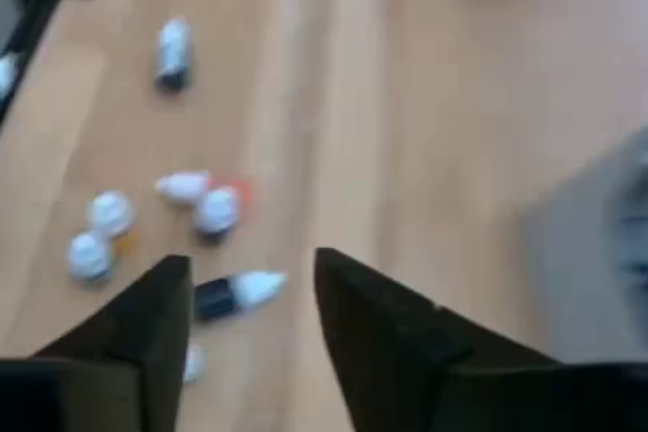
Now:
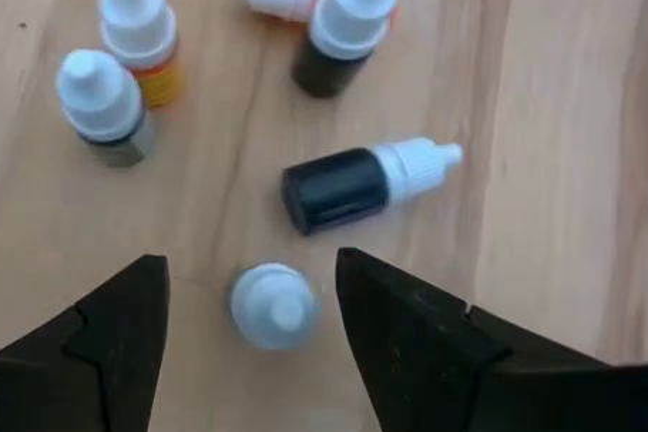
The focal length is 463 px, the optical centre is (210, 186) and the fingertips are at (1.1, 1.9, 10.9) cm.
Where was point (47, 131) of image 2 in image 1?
[53, 268]
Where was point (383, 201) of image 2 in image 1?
[239, 307]
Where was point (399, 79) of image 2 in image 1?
[253, 236]
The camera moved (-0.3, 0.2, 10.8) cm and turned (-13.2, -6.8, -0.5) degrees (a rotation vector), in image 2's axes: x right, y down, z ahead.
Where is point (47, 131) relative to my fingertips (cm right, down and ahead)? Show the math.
In image 1: (53, 268)
Lens distortion: small
With the camera's turn undone = (53, 268) rotated by (13.2, 6.8, 0.5) degrees = (114, 158)
Parallax in x = 114 - 47 = 67 px
Pixels from centre = 114 - 210 = -96 px
Depth = (focal length * move right - pixels from centre * move ahead) / parallax = (463 * (-0.3) - (-96) * 10.8) / 67 = (-138.9 - (-1036.8)) / 67 = 897.9 / 67 = 13.4 cm
Right of the camera = (x - centre x) * depth / focal length = (47 - 210) * 13.4 / 463 = -4.7 cm
Down from the camera = (y - centre y) * depth / focal length = (131 - 186) * 13.4 / 463 = -1.6 cm
From the fingertips = (right, down, depth) - fingertips = (-4.7, -1.6, 13.4) - (1.1, 1.9, 10.9) = (-5.8, -3.5, 2.5) cm
Between the fingers? no
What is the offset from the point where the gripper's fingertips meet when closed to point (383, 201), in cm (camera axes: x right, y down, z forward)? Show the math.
In image 1: (239, 307)
Lens distortion: small
With the camera's turn undone = (239, 307) rotated by (13.2, 6.8, 0.5) degrees = (293, 199)
Parallax in x = 293 - 383 = -90 px
Pixels from centre = 293 - 210 = 83 px
Depth = (focal length * move right - pixels from centre * move ahead) / parallax = (463 * (-0.3) - 83 * 10.8) / (-90) = (-138.9 - 896.4) / (-90) = -1035.3 / (-90) = 11.5 cm
Right of the camera = (x - centre x) * depth / focal length = (383 - 210) * 11.5 / 463 = 4.3 cm
Down from the camera = (y - centre y) * depth / focal length = (201 - 186) * 11.5 / 463 = 0.4 cm
From the fingertips = (right, down, depth) - fingertips = (4.3, 0.4, 11.5) - (1.1, 1.9, 10.9) = (3.2, -1.5, 0.6) cm
Between the fingers? maybe
